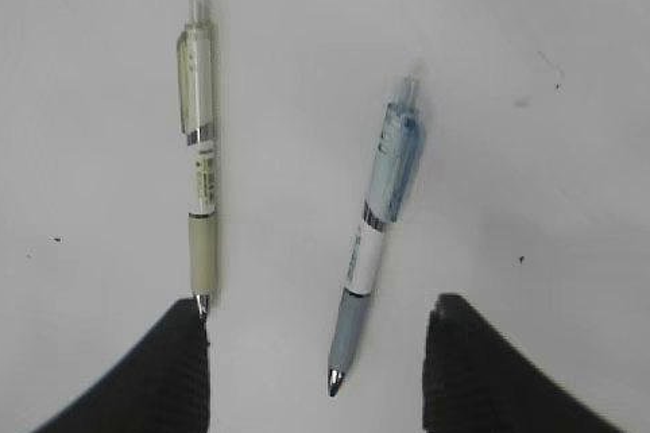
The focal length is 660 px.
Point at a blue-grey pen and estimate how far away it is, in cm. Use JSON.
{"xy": [399, 145], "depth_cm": 26.9}
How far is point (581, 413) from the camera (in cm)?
8.1
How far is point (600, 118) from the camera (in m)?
0.251
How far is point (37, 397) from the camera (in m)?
0.361
